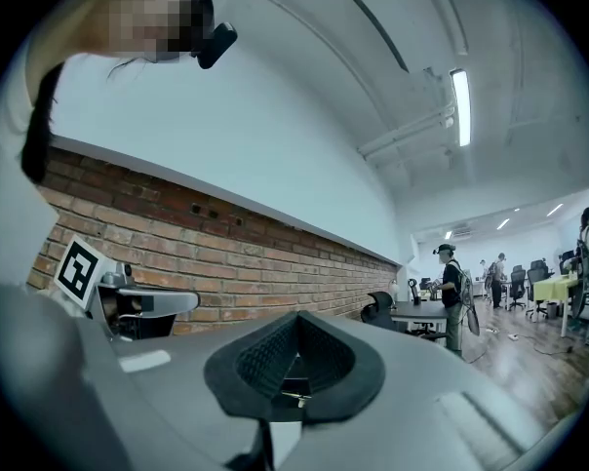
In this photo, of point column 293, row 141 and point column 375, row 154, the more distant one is point column 375, row 154.
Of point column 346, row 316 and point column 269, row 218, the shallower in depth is point column 269, row 218.
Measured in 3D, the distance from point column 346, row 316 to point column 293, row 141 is 54.1 inches.
